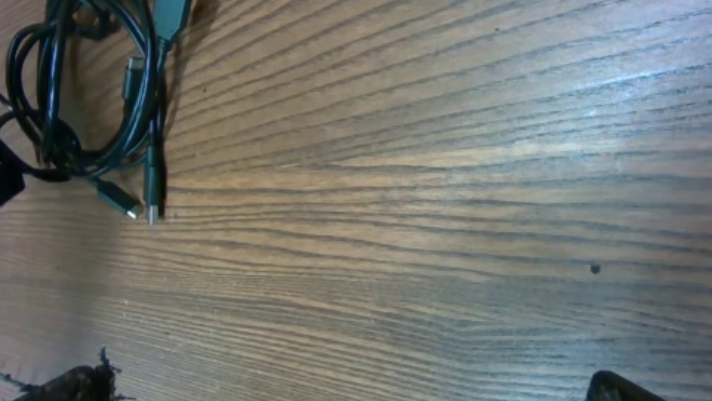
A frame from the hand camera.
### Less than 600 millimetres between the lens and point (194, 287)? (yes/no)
Yes.

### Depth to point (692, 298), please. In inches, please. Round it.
6 inches.

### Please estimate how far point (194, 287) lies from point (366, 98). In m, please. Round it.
0.17 metres.

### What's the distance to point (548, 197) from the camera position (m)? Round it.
0.18 metres.

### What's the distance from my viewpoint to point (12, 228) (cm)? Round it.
42 centimetres.

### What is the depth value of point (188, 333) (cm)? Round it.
31 centimetres.

